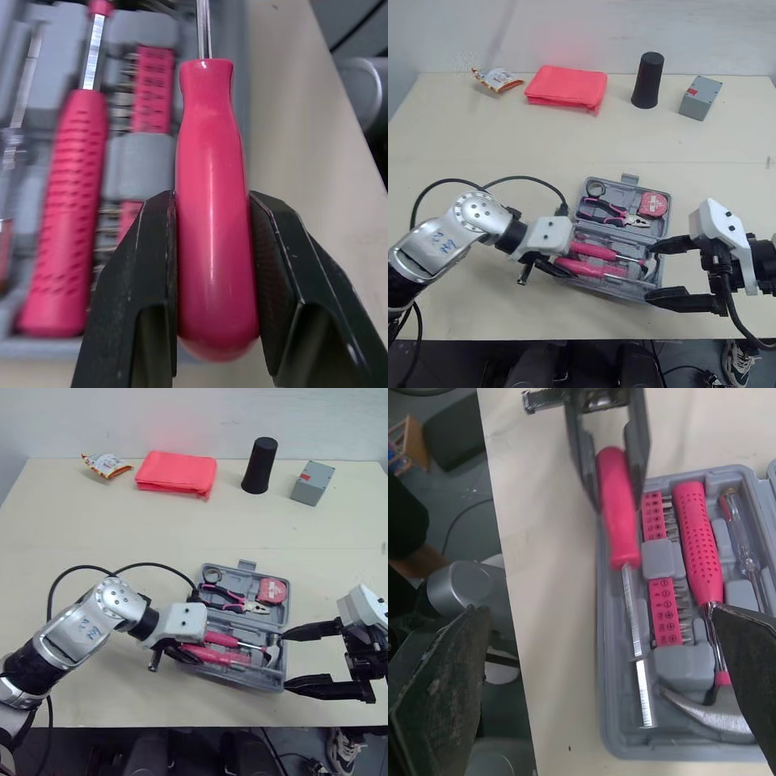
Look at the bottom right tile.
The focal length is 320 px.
Question: how far away is the pink driver near column 695, row 536 from the camera in this shot
(A) 102 mm (B) 220 mm
Answer: (B)

Question: how far away is point column 640, row 630 from the camera in this shot
(A) 113 mm (B) 61 mm (C) 207 mm
Answer: (C)

Question: how far away is point column 621, row 737 from the camera in this shot
(A) 313 mm (B) 105 mm (C) 181 mm (D) 61 mm
Answer: (C)

Question: how far away is point column 637, row 556 from the camera in this shot
(A) 719 mm (B) 200 mm (C) 379 mm
Answer: (B)

Question: how far away is point column 629, row 461 from the camera in this shot
(A) 205 mm (B) 442 mm
Answer: (A)

Question: how far away is point column 666, row 614 from the camera in this shot
(A) 204 mm (B) 432 mm
Answer: (A)

